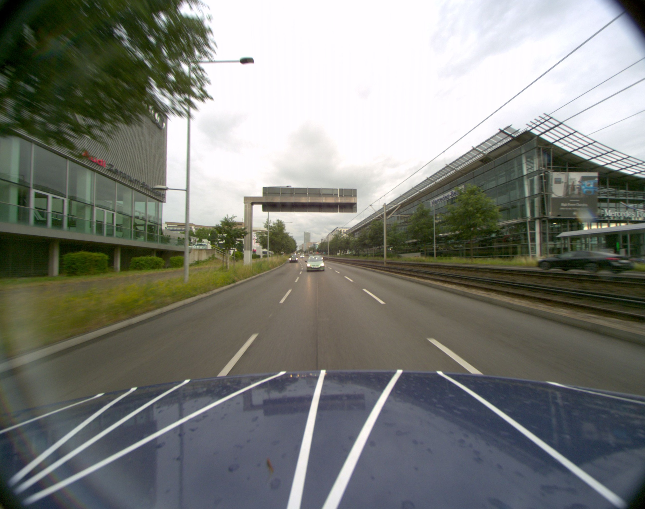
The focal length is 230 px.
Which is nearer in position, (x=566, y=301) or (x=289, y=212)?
(x=566, y=301)

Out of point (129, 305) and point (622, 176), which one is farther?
point (622, 176)

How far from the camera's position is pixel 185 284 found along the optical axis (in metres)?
10.8

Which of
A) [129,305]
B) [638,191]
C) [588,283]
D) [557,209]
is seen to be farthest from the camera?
[638,191]

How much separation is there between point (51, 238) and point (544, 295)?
24.5 metres

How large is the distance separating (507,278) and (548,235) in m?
37.4

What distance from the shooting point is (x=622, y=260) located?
12.6 meters

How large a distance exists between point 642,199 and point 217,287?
6785cm

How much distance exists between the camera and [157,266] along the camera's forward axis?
2047cm

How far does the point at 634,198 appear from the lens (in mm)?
39108

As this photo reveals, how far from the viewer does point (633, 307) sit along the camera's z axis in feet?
19.4

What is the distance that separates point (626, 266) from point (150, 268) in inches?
1281

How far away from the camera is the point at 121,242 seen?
18.8 meters

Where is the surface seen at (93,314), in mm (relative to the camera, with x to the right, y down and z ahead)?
(-5590, 1382, 5495)

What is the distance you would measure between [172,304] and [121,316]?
1902 mm

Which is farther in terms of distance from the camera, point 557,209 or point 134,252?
point 557,209

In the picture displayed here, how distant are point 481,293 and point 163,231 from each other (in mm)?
68027

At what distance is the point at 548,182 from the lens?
36574 millimetres

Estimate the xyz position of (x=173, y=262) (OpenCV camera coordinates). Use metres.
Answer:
(-16.64, 0.62, 25.13)

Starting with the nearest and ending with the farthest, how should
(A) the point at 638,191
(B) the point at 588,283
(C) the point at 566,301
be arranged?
(C) the point at 566,301
(B) the point at 588,283
(A) the point at 638,191

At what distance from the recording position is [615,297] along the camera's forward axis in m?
6.92

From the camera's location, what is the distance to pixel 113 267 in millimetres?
19573

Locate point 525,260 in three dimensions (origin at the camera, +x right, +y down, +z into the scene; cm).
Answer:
(2177, 40, 2443)
